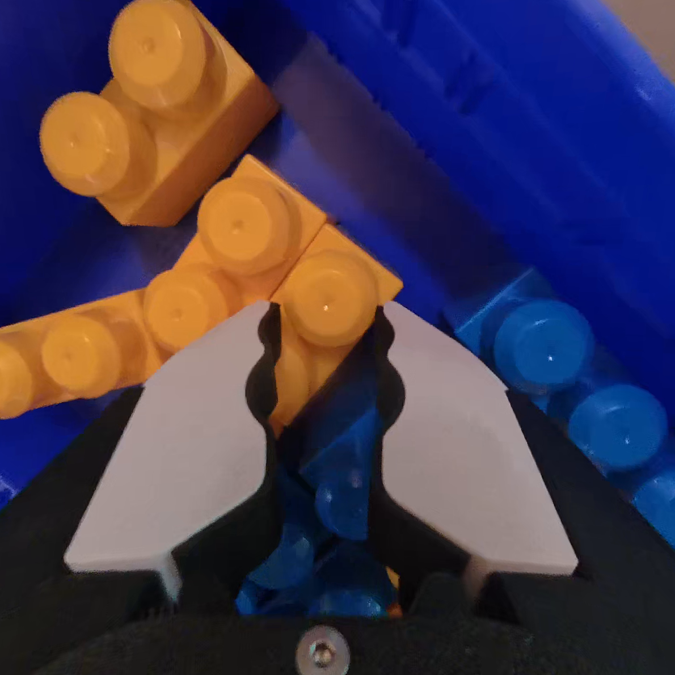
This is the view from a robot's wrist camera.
> From this vantage point, how far off is the blue bin @ (522, 43) in inches? Tell me briefly.
The depth is 3.3 inches.
> Which one's further back, the spot at pixel (211, 363) or the spot at pixel (340, 3)? Tell me briefly.
That would be the spot at pixel (340, 3).
> Estimate the distance between the camera and the orange block @ (330, 297). Give it in inches. Tell me briefly.
I'd estimate 4.9 inches.
> Need the farther of the spot at pixel (358, 27) and the spot at pixel (455, 506) from the camera. Tell me briefly.
The spot at pixel (358, 27) is farther.
> Estimate the distance between the camera and the spot at pixel (481, 520). Give it in inches. Tell me briefly.
It's 2.7 inches away.
> How far away from the viewer does the spot at pixel (382, 539) sit in inches? Tell me briefly.
2.9 inches from the camera.
> From where this photo was taken, how far away is the spot at pixel (150, 467) in inches? Tell me briefly.
It's 2.9 inches away.
> Judging from the image, how far is the blue bin @ (522, 43) from the orange block @ (330, 297) in inches? Tell me briefly.
Just about 2.7 inches.
